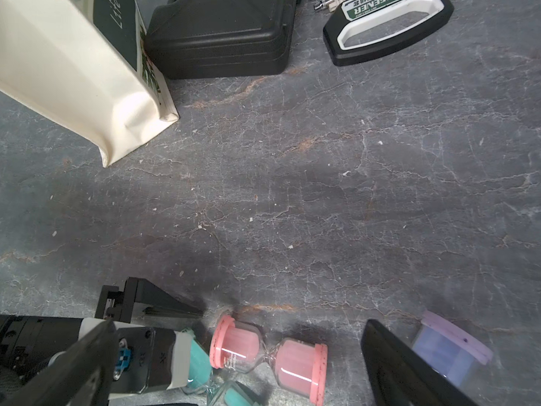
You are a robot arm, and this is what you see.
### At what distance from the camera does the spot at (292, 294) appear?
10.2 inches, roughly.

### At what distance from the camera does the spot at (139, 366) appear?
5.5 inches, roughly.

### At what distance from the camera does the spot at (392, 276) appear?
9.8 inches, roughly.

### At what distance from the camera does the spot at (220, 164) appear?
12.4 inches, roughly.

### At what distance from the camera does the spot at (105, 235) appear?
12.6 inches, roughly.

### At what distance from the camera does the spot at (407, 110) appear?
11.4 inches, roughly.

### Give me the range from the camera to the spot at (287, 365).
8.6 inches from the camera.

